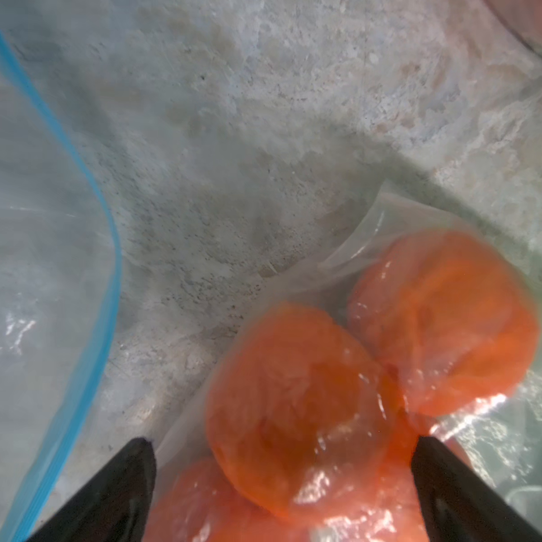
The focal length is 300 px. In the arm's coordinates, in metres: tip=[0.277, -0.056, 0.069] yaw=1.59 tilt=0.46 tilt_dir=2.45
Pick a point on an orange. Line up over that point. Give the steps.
Orange: pixel (322, 426)
Where the gripper would land: (281, 443)
Offset right in the picture: about 0.014 m
Offset up in the picture: about 0.004 m
Picture right, in the arm's axes = (cos(yaw), sin(yaw)) = (cos(1.59), sin(1.59)) = (-0.019, 1.000)
Picture up, in the arm's axes = (-sin(yaw), cos(yaw)) = (-1.000, -0.019)
Move = offset right * picture right + offset up * picture up = 0.014 * (-0.019, 1.000) + 0.004 * (-1.000, -0.019) = (-0.004, 0.014) m
New position = tip + move = (0.277, -0.056) + (-0.004, 0.014) = (0.273, -0.042) m
Distance to move = sqrt((-0.004)^2 + 0.014^2) = 0.015 m
Lined up before moving (within 0.02 m)? 0.015 < 0.02, so yes
